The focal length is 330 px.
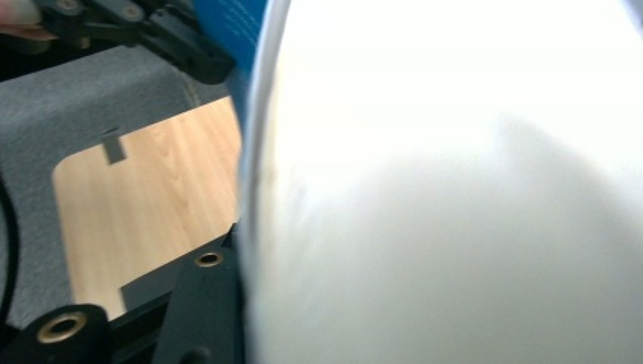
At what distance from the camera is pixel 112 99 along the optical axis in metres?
1.300

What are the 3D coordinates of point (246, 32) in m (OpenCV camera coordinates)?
(-0.030, -0.061, 0.135)

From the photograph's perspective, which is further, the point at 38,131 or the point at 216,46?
the point at 38,131

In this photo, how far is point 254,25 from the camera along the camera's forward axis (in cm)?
13.2

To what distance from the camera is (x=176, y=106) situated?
1.278m

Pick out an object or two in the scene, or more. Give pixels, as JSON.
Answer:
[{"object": "pale pages", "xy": [457, 188]}]

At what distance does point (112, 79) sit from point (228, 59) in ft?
4.899

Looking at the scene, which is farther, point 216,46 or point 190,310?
point 216,46

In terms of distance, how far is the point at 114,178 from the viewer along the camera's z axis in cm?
38.9

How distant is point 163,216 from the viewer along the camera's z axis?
0.364 metres

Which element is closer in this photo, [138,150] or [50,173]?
[138,150]

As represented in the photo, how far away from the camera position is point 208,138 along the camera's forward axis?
1.379 feet

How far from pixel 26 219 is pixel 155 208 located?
0.997 metres

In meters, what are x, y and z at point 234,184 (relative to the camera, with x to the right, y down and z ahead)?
(-0.101, 0.003, 0.385)

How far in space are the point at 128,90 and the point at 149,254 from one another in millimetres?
1237

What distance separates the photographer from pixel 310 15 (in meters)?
0.144

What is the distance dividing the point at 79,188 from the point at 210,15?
13.09 inches

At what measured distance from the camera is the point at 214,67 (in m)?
0.161
